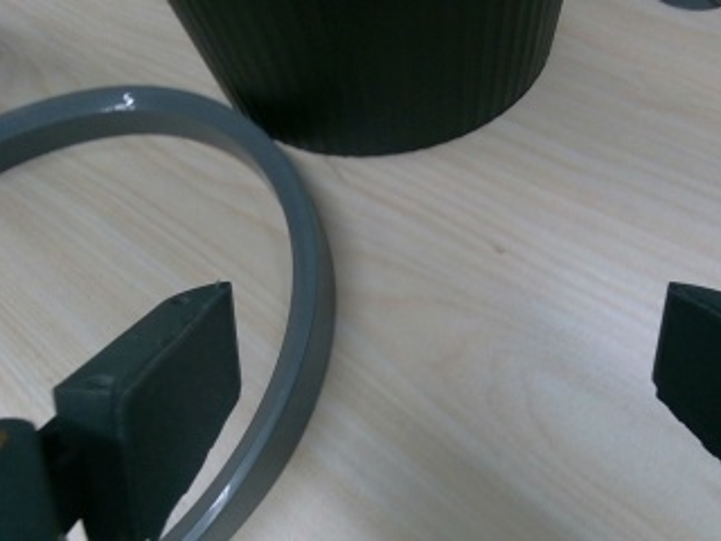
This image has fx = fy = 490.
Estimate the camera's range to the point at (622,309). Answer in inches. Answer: Roughly 7.2 inches
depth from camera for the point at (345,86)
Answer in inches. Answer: Roughly 8.0 inches
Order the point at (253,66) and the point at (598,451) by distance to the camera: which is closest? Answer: The point at (598,451)
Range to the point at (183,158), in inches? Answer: Roughly 10.4 inches
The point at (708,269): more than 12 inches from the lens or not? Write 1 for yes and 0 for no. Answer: 0
